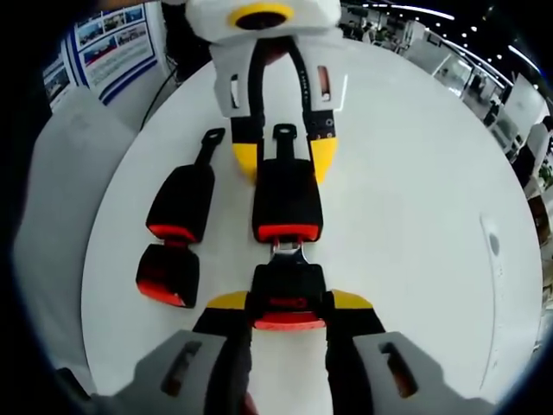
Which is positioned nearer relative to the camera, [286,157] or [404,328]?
[404,328]

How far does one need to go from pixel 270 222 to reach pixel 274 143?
4.69 inches

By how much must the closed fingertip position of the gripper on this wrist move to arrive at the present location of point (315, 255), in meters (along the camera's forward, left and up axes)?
(0.018, -0.022, 0.026)

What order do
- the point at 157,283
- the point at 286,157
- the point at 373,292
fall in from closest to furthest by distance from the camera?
the point at 157,283
the point at 373,292
the point at 286,157

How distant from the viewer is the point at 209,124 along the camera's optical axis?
0.766 feet

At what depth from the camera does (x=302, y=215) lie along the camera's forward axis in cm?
12.7

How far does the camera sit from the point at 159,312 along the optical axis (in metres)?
0.117

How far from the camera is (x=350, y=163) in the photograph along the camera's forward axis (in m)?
0.189

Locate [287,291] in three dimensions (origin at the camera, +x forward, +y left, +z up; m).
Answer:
(0.109, -0.003, -0.051)

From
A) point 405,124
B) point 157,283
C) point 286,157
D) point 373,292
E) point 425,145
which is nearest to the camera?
point 157,283

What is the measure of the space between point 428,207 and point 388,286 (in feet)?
0.356

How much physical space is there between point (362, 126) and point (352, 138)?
41mm

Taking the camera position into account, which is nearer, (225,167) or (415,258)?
(415,258)

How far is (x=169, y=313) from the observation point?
11.8cm

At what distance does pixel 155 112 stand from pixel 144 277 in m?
0.360

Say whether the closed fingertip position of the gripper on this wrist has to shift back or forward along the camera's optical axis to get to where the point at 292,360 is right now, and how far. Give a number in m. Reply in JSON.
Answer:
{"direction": "back", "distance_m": 0.022}

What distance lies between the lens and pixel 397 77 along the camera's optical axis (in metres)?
0.393

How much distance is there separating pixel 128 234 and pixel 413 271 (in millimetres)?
299

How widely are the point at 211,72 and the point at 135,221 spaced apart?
459 mm

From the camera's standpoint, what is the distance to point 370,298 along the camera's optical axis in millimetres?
124

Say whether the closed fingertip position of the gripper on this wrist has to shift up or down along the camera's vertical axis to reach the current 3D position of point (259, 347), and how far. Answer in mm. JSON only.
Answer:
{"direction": "down", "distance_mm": 40}

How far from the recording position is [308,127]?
0.127 meters

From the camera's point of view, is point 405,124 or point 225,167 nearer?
point 225,167

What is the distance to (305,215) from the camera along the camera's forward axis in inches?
4.99

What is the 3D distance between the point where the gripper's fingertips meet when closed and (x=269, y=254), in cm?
3.6

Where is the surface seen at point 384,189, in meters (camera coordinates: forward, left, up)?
(0.173, -0.107, 0.023)

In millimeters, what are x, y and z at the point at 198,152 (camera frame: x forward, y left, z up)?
(204, 106, 74)
